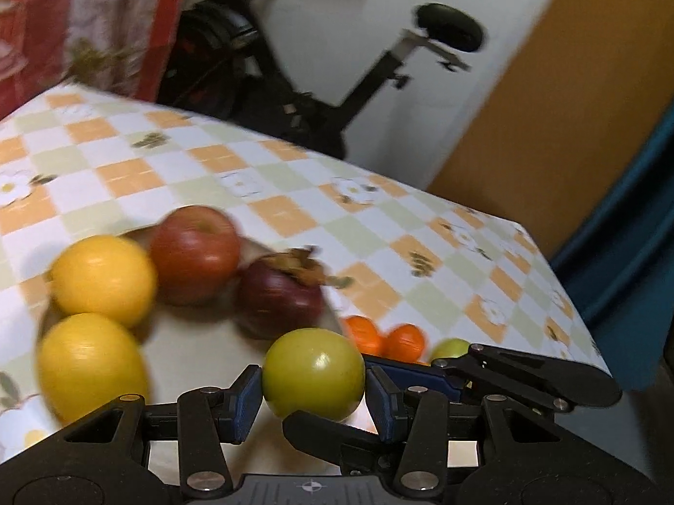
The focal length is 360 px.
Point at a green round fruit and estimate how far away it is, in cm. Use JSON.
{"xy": [313, 368], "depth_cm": 14.0}
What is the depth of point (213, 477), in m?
0.06
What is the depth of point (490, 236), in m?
0.54
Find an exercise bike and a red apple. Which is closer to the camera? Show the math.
Exercise bike: pixel (210, 79), depth ≈ 99.5 cm
Red apple: pixel (197, 243), depth ≈ 20.2 cm
Compare the depths: 20.2 < 99.5
Closer: red apple
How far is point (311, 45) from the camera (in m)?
1.09
